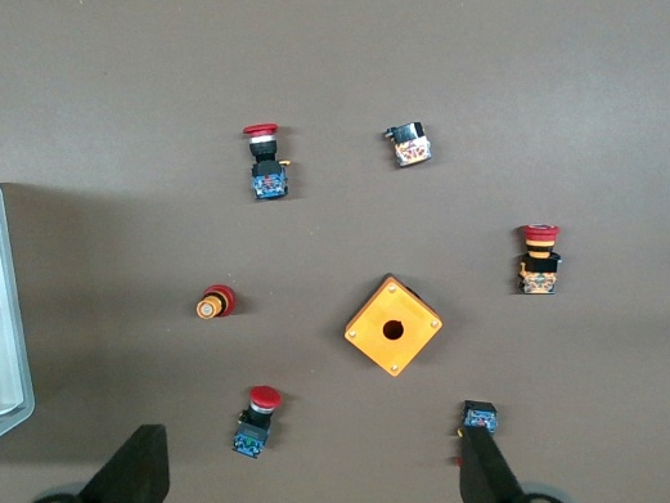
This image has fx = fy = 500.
Report the depth value at point (390, 488). (Unit: millimetres) Roughly is fine.
Answer:
603
So is point (587, 364) further from the camera than 1200 mm, would you say?
Answer:
Nope.
how far between point (16, 93) and point (562, 160)
(Unit: millimetres) Roughly is fine.
Answer:
611
the depth at point (333, 116) in millimetres? Roughly is fine.
Answer:
553
please estimate depth for point (327, 422)
(Unit: millimetres) Roughly is fine.
Answer:
598
distance camera point (562, 160)
(Unit: millimetres) Roughly is fine.
Answer:
540
